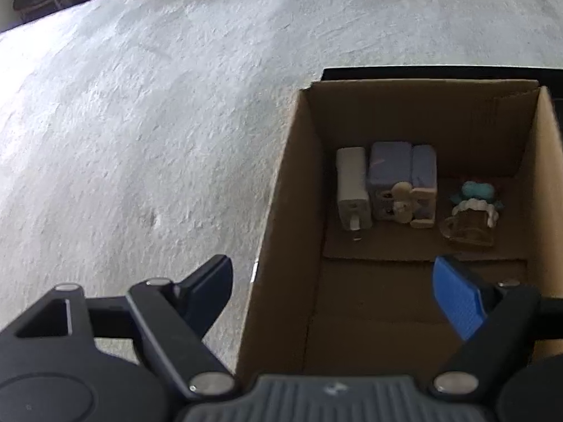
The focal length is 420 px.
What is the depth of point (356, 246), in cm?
29.2
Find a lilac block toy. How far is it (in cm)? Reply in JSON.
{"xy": [403, 190], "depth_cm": 26.6}
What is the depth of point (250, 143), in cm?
39.1
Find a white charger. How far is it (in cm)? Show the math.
Position in the image: (354, 195)
Edges: (348, 147), (356, 231)
Span in the image = √((356 - 348)² + (231 - 147)²) = 84 px
True span ≈ 6.0 cm
Depth = focal length · true span / span in the image = 420 · 6.0 / 84 = 30.0 cm
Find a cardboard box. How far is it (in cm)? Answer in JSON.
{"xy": [278, 215], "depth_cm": 22.2}
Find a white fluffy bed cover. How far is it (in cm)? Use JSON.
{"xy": [144, 103], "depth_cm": 48.0}
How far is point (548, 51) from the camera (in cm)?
41.1
